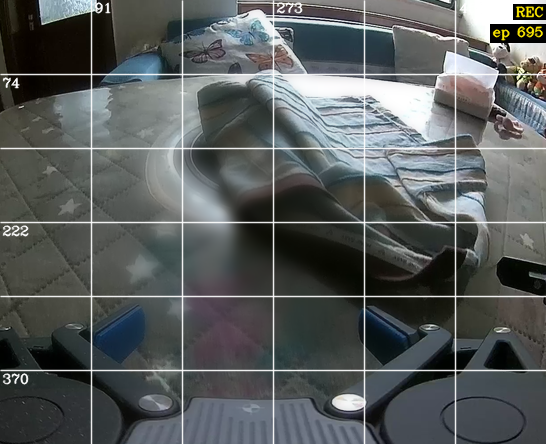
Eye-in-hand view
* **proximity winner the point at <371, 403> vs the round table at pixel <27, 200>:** The point at <371, 403>
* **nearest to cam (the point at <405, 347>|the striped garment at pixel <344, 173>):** The point at <405, 347>
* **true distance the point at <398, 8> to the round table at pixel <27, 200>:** 296.5cm
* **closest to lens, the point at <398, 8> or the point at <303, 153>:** The point at <303, 153>
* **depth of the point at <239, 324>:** 17.9cm
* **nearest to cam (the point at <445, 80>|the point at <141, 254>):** The point at <141, 254>
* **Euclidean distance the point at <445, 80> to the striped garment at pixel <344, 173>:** 49.2cm
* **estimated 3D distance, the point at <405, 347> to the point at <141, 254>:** 18.1cm
